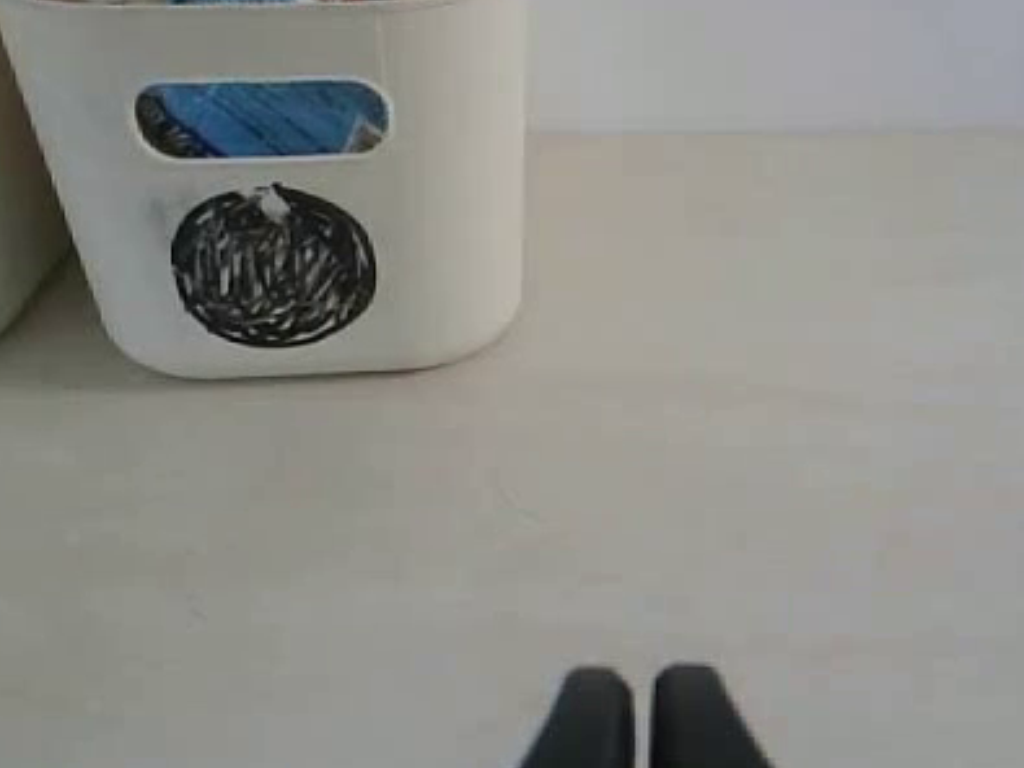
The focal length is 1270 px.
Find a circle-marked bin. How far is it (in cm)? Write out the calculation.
Location: (372, 260)
Opposite edges: (32, 111), (524, 111)
Apparent size = 524 - 32 = 492 px
Real size ≈ 15.8 cm
Depth = focal length × real size / apparent size = 1270 × 15.8 / 492 = 40.8 cm
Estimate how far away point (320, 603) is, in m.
0.379
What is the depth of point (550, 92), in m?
0.650
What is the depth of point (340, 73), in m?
0.395
